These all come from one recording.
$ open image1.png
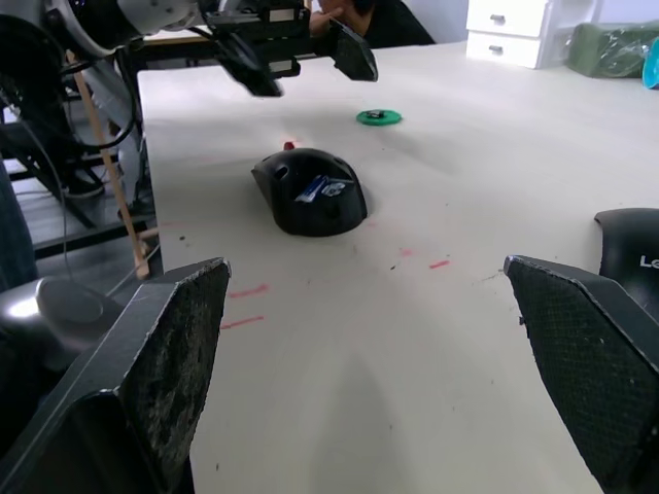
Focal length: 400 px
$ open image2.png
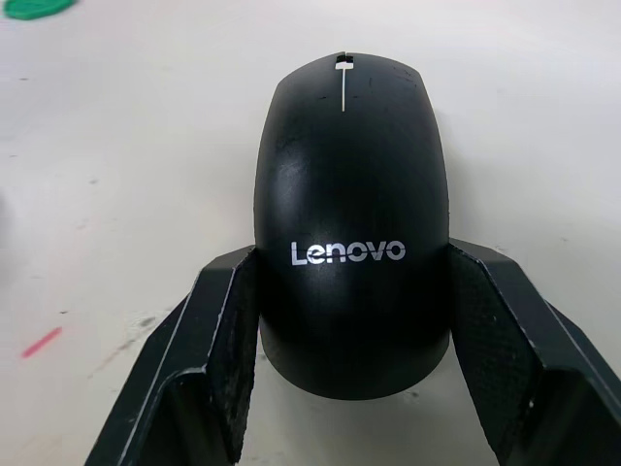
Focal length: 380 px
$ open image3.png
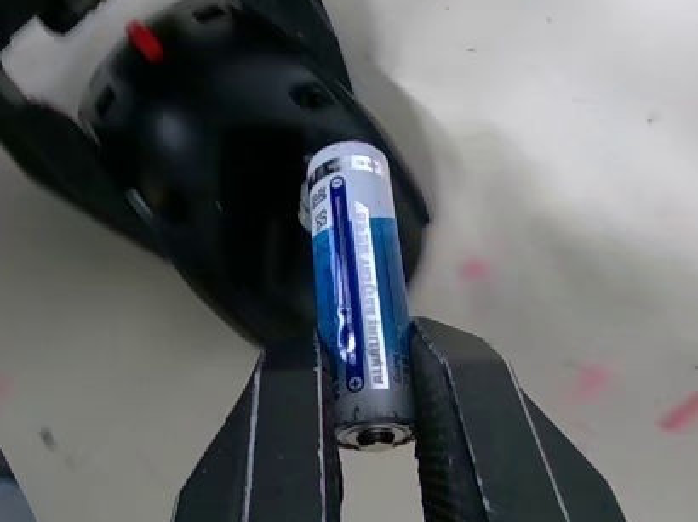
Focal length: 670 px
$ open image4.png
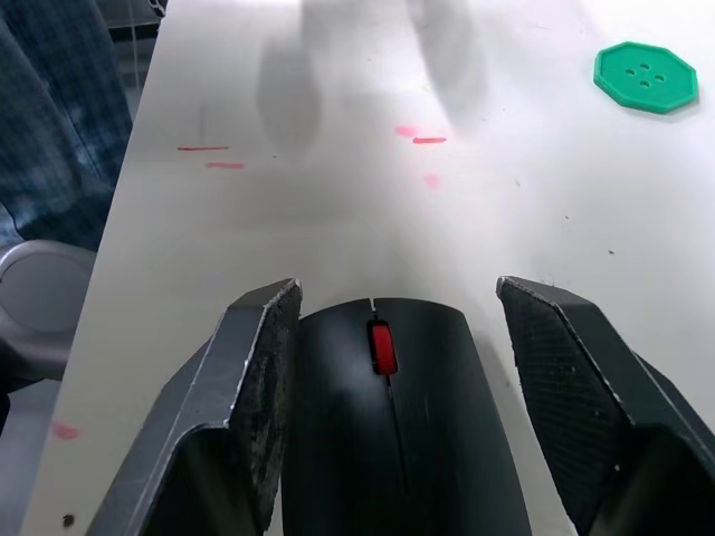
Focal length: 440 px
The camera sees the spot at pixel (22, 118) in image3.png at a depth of sixteen centimetres.
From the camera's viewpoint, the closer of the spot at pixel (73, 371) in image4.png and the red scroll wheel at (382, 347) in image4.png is the red scroll wheel at (382, 347) in image4.png.
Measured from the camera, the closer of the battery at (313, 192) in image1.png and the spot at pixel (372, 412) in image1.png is the spot at pixel (372, 412) in image1.png.
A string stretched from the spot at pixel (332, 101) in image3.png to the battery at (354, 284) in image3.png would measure seven centimetres.
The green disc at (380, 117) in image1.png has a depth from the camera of forty-five centimetres.
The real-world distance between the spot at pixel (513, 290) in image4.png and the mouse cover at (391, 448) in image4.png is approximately five centimetres.
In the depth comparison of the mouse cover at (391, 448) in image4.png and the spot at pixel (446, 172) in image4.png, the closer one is the mouse cover at (391, 448) in image4.png.
